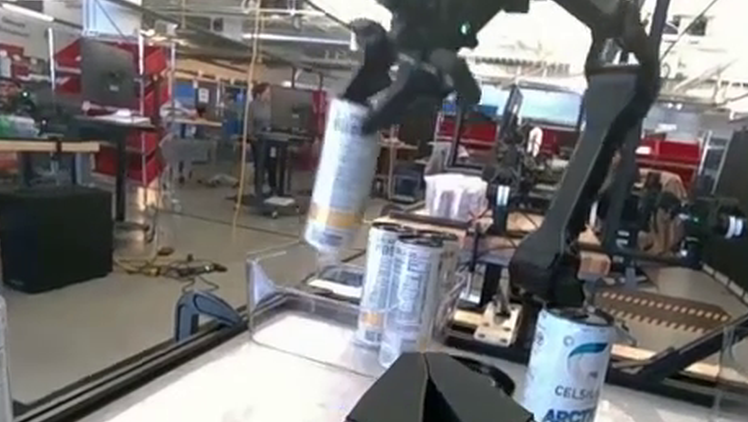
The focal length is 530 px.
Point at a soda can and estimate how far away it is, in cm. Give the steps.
Location: (386, 231)
Edge pixels: (360, 342), (391, 225)
Apparent span = sqrt((391 - 360)^2 + (342 - 225)^2) = 121 px
True span: about 14.6 cm
Distance = focal length * true span / apparent span = 530 * 14.6 / 121 = 64.0 cm
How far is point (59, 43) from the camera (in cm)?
403.2
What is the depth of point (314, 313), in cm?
79.1
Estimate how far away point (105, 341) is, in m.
2.803
